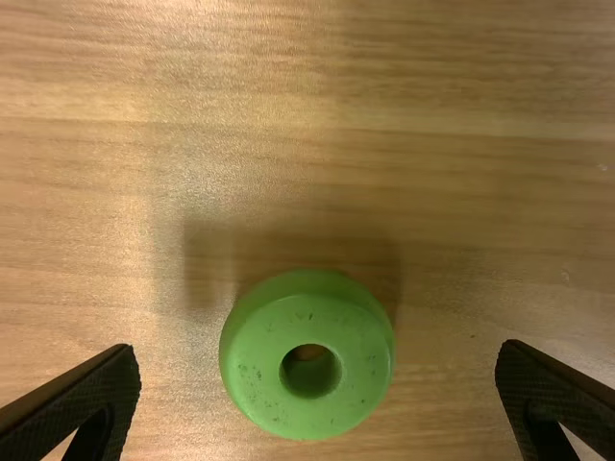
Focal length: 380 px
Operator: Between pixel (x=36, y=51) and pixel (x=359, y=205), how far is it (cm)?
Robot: Around 9.9 cm
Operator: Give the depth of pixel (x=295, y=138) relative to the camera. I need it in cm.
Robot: Around 10.9 cm
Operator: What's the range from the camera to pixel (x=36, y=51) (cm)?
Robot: Around 10.0 cm
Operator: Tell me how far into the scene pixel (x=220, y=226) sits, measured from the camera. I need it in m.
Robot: Around 0.114 m
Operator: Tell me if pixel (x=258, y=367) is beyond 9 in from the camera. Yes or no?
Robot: No
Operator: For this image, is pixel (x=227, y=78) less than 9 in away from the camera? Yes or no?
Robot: Yes
